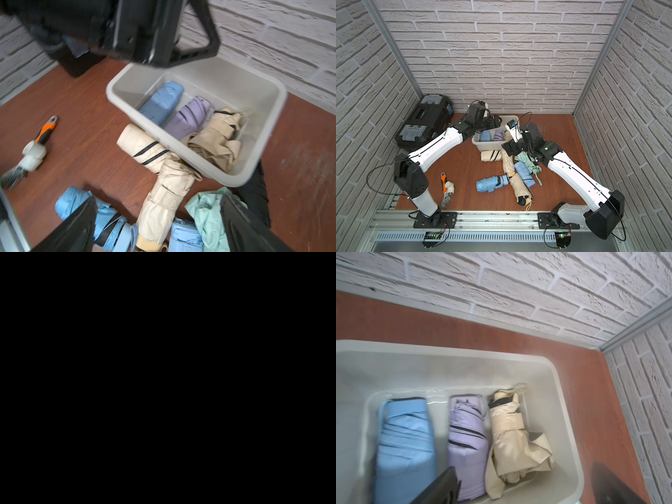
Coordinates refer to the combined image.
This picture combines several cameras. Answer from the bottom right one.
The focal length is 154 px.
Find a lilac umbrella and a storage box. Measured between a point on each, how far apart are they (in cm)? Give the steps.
Lilac umbrella: at (465, 443), depth ≈ 26.1 cm
Storage box: at (570, 431), depth ≈ 24.6 cm
Gap in the image plane ≈ 17.4 cm
Depth gap = 26.1 - 24.6 = 1.5 cm
Straight-line distance = sqrt(gap in the image plane^2 + depth gap^2) = sqrt(17.4^2 + 1.5^2) = 17.5 cm
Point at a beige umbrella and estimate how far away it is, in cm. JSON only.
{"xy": [513, 443], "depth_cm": 27.5}
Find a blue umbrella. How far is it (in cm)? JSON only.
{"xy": [405, 443], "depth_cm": 22.8}
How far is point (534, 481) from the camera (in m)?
0.27
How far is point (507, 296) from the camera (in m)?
0.40
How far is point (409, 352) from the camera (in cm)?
17.9
